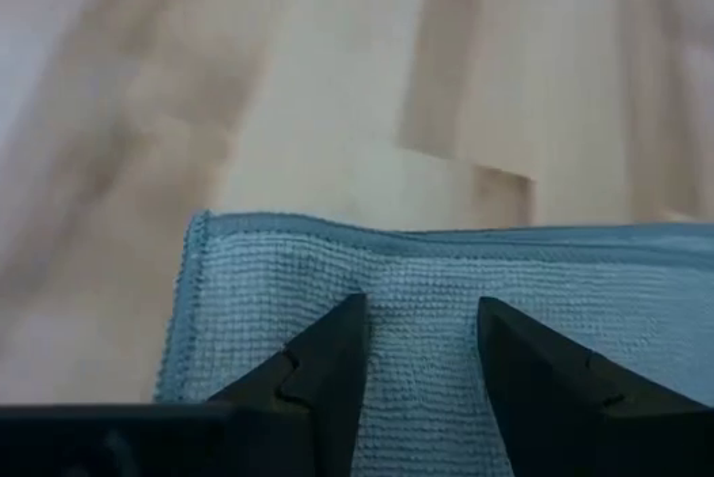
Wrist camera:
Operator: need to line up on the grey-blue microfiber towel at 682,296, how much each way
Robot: Before approaching the grey-blue microfiber towel at 682,296, the arm must first move 2.7 inches to the right and 0.0 inches up.
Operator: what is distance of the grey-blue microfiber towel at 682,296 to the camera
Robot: The distance from the camera to the grey-blue microfiber towel at 682,296 is 4.5 inches.
